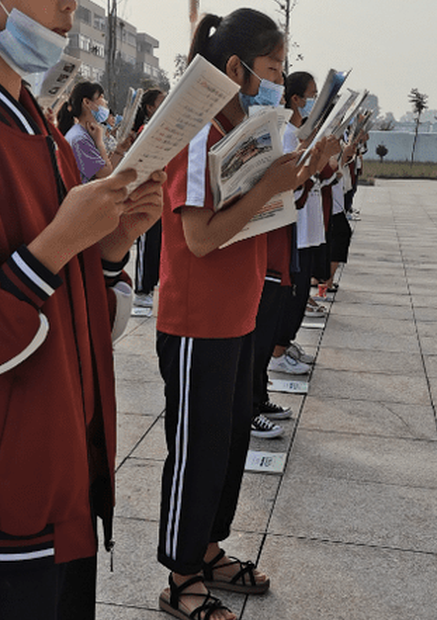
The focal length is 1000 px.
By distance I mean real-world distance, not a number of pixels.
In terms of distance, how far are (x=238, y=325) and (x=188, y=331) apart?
0.51 feet

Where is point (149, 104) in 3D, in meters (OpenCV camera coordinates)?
(-0.54, -1.62, 7.82)

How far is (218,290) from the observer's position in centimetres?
305

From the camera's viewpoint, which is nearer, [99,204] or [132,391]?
[99,204]

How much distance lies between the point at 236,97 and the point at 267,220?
397 mm

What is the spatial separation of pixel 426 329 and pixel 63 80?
23.6 ft

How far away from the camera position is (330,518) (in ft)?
13.7

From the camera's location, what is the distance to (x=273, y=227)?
3.17 metres

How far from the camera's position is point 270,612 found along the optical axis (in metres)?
3.30

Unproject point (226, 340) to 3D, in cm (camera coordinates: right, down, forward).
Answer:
(2, 9, 309)

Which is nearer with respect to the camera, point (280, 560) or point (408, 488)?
point (280, 560)

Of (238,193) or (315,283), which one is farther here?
(315,283)

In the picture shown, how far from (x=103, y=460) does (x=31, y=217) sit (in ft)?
1.56

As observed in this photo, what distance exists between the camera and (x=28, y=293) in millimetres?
1408

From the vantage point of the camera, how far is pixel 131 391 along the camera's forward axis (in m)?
6.26

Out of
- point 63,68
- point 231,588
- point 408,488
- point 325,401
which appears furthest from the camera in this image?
point 325,401

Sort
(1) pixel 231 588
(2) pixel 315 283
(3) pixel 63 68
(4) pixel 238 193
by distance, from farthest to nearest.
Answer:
(2) pixel 315 283 → (1) pixel 231 588 → (4) pixel 238 193 → (3) pixel 63 68

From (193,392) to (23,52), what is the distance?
65.8 inches

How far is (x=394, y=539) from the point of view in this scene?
13.0ft

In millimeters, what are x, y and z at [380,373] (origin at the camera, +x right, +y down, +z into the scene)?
(1107, 435, 6993)

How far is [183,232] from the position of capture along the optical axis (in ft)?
10.1

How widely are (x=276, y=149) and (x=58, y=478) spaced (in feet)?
5.27

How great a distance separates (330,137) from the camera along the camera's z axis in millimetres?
4383
